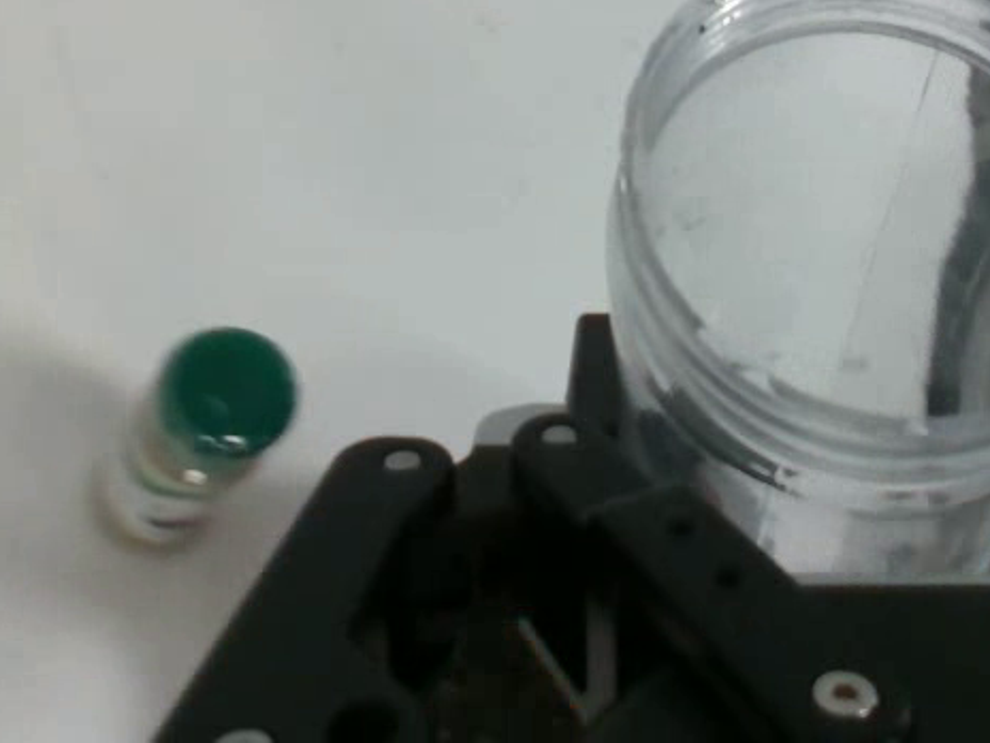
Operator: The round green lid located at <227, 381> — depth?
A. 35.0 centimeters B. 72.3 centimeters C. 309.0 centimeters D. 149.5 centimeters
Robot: A. 35.0 centimeters
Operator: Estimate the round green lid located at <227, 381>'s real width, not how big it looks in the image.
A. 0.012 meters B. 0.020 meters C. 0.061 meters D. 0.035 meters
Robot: D. 0.035 meters
